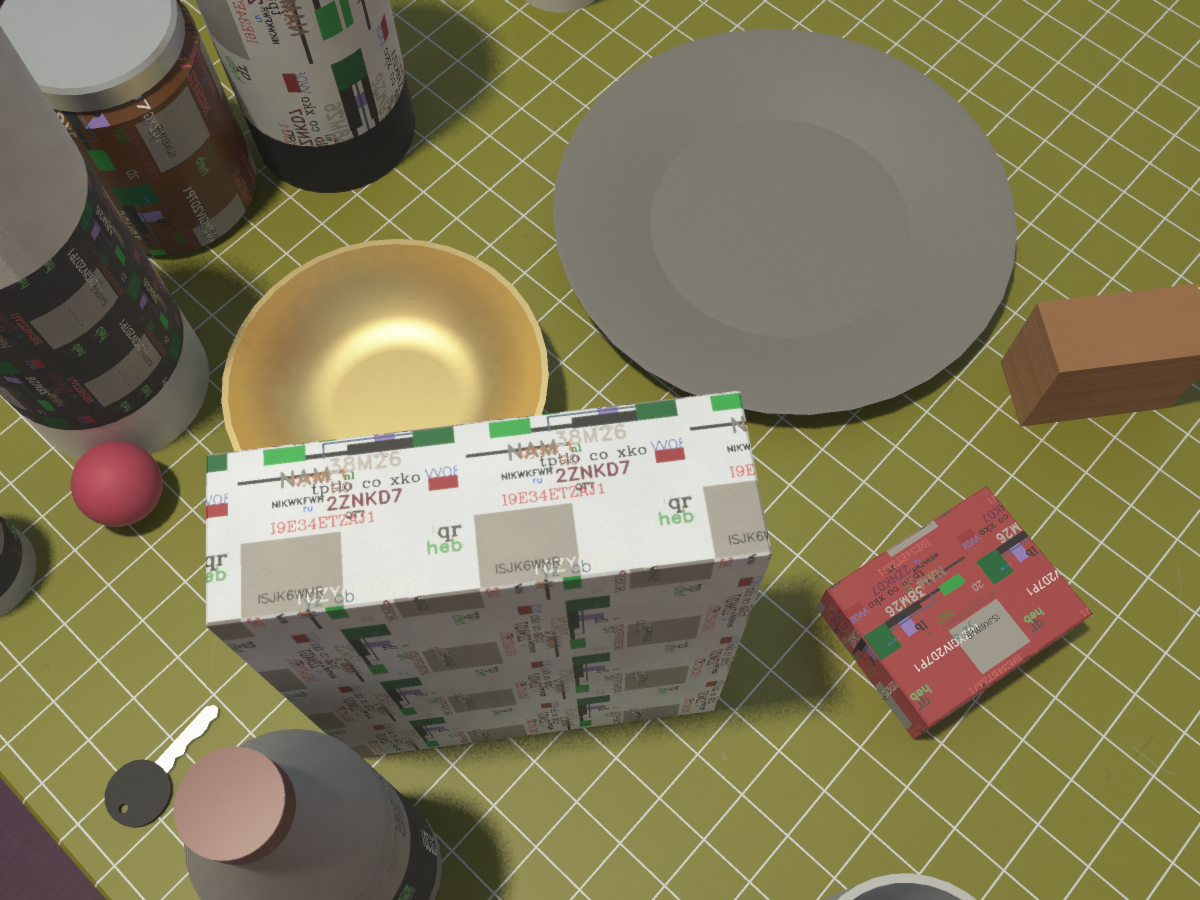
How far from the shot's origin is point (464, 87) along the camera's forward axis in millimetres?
683

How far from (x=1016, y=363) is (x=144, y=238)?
441mm

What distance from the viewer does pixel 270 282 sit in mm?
632

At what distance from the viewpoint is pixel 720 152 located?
65.9cm

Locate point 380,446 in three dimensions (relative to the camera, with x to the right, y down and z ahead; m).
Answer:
(-0.065, -0.001, 0.359)

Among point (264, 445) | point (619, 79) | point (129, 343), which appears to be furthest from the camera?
point (619, 79)

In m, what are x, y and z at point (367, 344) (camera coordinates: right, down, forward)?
(-0.117, -0.053, 0.612)

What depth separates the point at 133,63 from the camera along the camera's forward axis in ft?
1.735

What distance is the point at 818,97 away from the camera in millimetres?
667

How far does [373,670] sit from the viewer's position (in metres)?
0.403

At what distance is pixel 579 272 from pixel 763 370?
0.105 metres

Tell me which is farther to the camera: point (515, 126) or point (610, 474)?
point (515, 126)

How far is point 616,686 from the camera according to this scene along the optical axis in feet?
1.545

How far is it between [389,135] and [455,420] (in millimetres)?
163

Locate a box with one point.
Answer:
(492, 571)

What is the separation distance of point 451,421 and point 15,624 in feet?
0.724

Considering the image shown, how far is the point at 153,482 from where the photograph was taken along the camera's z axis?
1.835 ft

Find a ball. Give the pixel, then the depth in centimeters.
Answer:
(116,483), 54.6 centimeters

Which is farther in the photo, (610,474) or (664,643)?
(664,643)
